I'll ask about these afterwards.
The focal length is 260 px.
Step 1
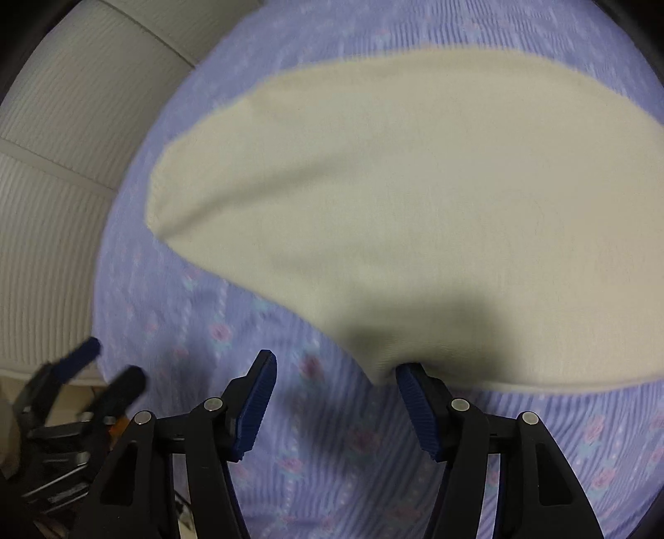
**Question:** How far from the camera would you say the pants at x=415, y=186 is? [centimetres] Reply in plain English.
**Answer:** Measured from the camera, the pants at x=415, y=186 are 13 cm away.

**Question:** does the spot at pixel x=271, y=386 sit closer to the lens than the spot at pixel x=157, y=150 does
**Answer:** yep

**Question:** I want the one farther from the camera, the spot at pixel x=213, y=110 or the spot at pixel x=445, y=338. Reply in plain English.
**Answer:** Comparing the spot at pixel x=445, y=338 and the spot at pixel x=213, y=110, the more distant object is the spot at pixel x=213, y=110.

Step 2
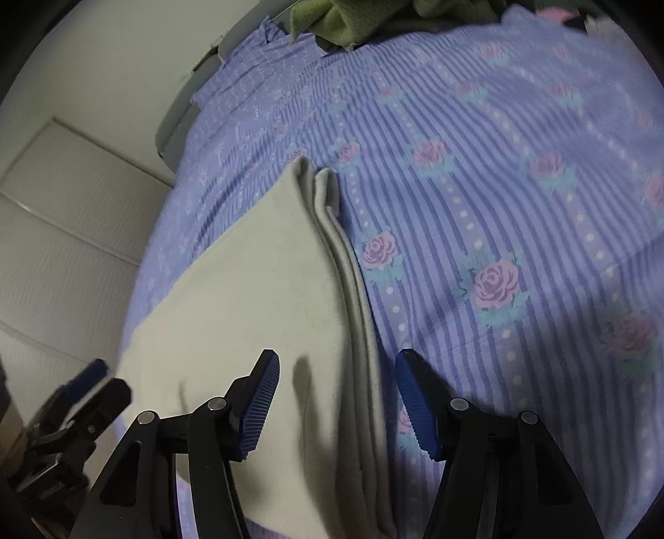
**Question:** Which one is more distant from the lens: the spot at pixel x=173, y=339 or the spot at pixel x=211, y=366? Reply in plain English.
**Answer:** Between the spot at pixel x=173, y=339 and the spot at pixel x=211, y=366, the object deeper in the scene is the spot at pixel x=173, y=339.

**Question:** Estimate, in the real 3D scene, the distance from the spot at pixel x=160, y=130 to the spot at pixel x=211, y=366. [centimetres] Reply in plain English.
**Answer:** The direct distance between the spot at pixel x=160, y=130 and the spot at pixel x=211, y=366 works out to 208 cm.

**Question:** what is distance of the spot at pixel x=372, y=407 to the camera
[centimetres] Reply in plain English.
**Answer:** The distance between the lens and the spot at pixel x=372, y=407 is 9 cm.

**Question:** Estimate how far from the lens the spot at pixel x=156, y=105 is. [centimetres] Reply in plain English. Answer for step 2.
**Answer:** The image puts the spot at pixel x=156, y=105 at a depth of 123 cm.

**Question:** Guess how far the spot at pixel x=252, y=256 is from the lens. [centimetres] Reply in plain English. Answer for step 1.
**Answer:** Seen from the camera, the spot at pixel x=252, y=256 lies at a depth of 18 cm.

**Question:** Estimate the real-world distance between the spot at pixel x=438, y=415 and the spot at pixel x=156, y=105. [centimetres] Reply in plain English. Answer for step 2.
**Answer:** The real-world distance between the spot at pixel x=438, y=415 and the spot at pixel x=156, y=105 is approximately 235 cm.

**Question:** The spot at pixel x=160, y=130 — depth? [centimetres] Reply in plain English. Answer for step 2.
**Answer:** The distance between the lens and the spot at pixel x=160, y=130 is 131 cm.

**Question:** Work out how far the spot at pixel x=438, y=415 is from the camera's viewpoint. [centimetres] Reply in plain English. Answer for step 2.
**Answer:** The spot at pixel x=438, y=415 sits 6 cm from the camera.

